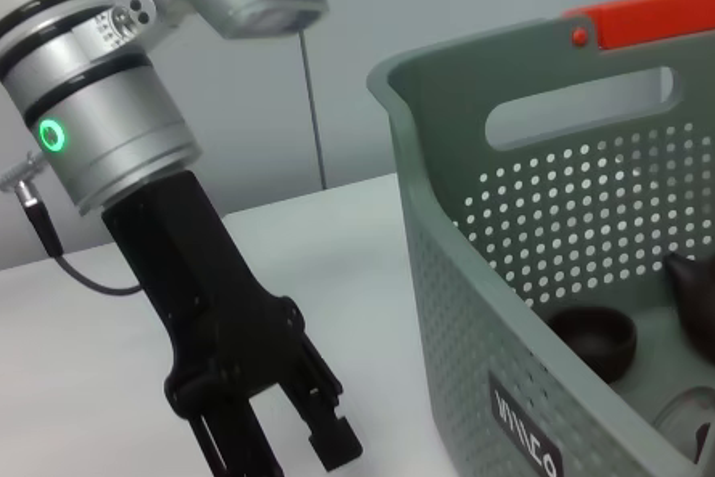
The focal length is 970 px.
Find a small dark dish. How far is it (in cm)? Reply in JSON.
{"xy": [600, 334], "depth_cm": 52.8}
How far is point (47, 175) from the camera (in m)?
0.74
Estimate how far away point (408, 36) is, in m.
0.79
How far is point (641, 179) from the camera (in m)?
0.53
